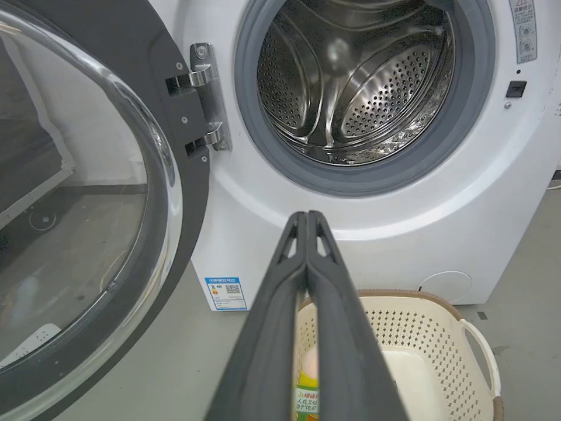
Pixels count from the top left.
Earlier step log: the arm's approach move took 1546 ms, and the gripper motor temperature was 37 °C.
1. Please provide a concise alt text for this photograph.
A gripper points toward an open white front-loading washing machine with a pale basket on the floor below.
2. What depth would a depth sensor at the camera report for the surface at (180,88) (inches)? Number only.
13.3
3. In terms of distance to the camera, which is greater: the white washing machine at (269,198) or the surface at (194,225)?
white washing machine at (269,198)
4. Along the viewing direction, how far away is the surface at (492,31) (inches)? Number only.
11.8
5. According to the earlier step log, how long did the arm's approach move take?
The arm's approach move took 1546 ms.
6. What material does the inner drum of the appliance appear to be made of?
The inner drum appears to be made of shiny, perforated metal.
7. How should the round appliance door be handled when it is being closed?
Swing it gently on its hinge.
8. So how far away from us is the surface at (215,122) in this picture (inches)? Number only.
15.8
